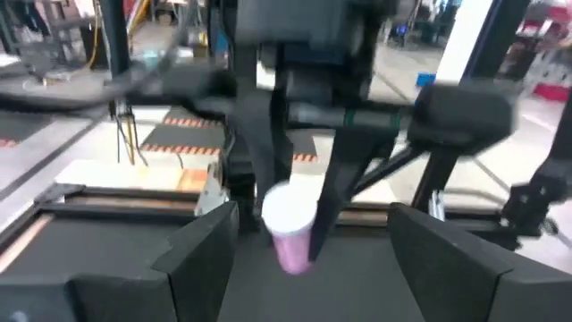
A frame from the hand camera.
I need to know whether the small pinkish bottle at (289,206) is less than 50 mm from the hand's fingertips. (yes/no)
yes
